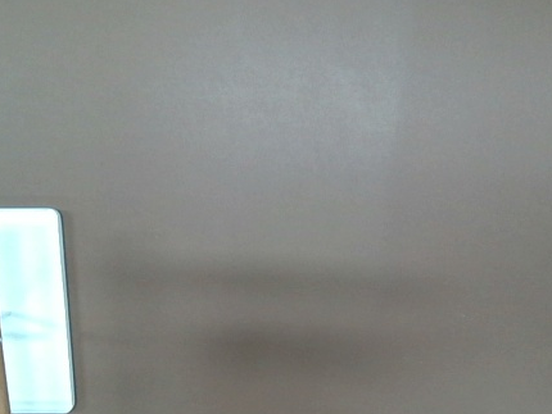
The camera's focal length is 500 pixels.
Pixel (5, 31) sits 54.7 centimeters from the camera.
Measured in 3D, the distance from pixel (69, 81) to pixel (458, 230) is 44.9 centimeters.
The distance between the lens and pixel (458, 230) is 54.0 centimeters.
